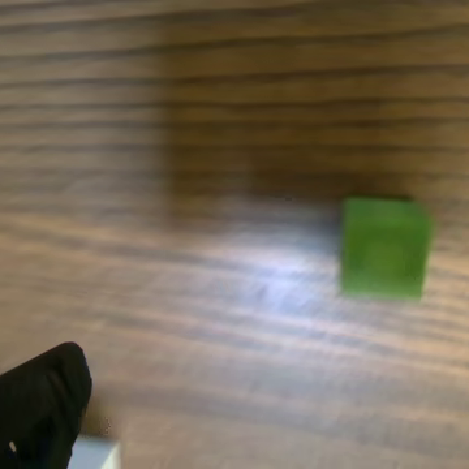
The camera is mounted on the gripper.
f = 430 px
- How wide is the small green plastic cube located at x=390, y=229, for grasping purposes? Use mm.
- 27 millimeters
